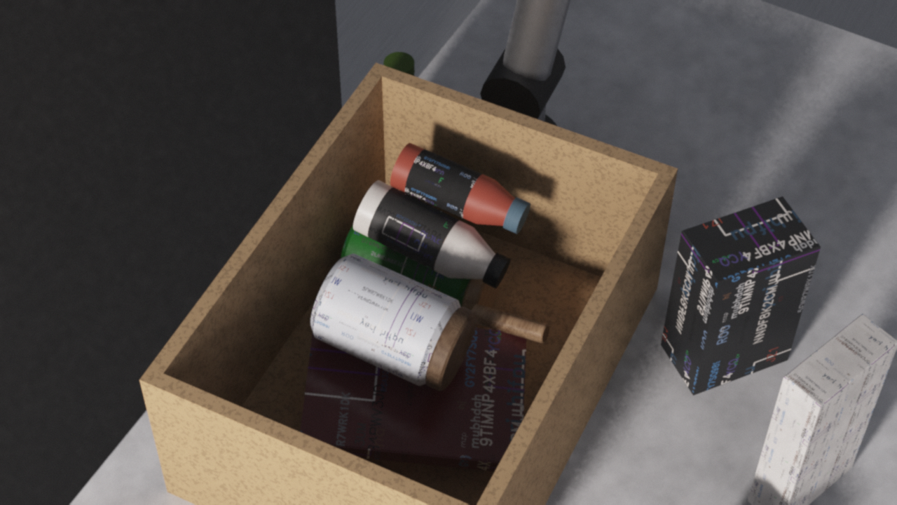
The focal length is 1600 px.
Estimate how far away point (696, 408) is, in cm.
145.1
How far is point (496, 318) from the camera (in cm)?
142.1
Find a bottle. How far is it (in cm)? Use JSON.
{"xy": [427, 236], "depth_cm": 142.0}
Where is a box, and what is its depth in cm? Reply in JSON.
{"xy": [823, 415], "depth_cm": 124.6}
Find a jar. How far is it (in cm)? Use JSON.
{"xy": [392, 322], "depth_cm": 132.8}
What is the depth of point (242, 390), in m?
1.432
